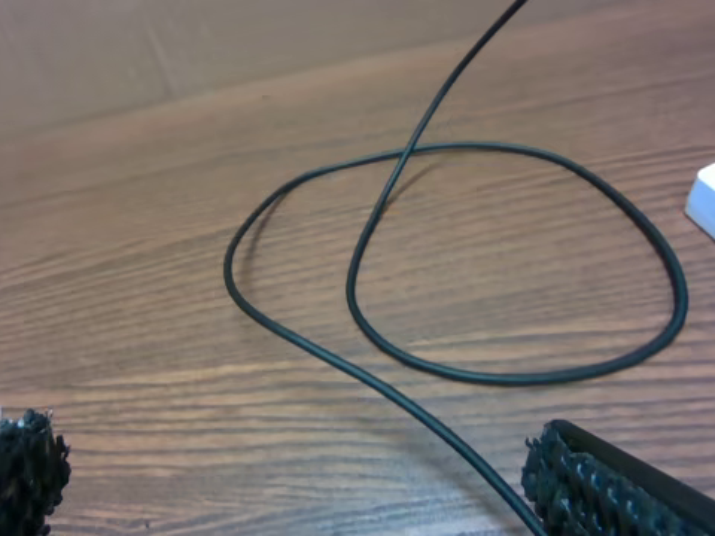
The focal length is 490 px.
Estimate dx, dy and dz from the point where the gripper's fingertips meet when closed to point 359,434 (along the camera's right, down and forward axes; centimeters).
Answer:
(1.1, 3.6, 11.2)

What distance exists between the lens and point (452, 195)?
316mm

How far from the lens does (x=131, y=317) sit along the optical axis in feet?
0.906

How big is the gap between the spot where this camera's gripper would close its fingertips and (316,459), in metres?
0.115

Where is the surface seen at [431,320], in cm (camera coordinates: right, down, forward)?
(3.6, 2.6, 24.5)

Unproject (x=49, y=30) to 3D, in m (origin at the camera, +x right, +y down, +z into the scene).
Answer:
(-0.316, -0.245, 0.461)

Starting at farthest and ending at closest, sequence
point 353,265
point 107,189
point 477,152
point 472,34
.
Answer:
1. point 472,34
2. point 107,189
3. point 477,152
4. point 353,265

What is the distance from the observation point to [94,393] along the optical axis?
0.785 feet

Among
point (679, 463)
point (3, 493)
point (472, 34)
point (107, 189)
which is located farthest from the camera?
point (472, 34)

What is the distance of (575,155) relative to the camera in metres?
0.327

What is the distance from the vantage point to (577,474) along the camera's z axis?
8.7 cm

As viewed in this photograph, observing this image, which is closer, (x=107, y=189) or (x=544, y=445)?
(x=544, y=445)

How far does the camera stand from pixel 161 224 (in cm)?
34.4

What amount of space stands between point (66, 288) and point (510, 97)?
1.183 ft

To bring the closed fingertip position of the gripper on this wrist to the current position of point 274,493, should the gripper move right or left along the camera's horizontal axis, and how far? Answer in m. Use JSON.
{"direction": "left", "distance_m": 0.023}

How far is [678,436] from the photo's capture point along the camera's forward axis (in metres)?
0.190

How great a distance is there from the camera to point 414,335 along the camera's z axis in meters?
0.240

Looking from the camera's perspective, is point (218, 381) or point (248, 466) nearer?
point (248, 466)

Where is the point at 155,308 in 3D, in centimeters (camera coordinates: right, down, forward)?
(-12.1, 2.5, 27.9)

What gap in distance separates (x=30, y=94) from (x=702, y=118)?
2.030ft

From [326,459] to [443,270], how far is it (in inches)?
4.72

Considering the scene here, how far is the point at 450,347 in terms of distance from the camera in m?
0.232

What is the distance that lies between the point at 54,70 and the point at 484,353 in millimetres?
529

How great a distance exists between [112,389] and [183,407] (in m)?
0.046

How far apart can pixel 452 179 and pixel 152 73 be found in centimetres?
36.3

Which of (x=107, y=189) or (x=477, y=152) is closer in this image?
(x=477, y=152)

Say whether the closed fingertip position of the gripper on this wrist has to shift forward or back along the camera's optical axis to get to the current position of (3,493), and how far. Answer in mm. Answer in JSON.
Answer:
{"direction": "back", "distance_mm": 24}
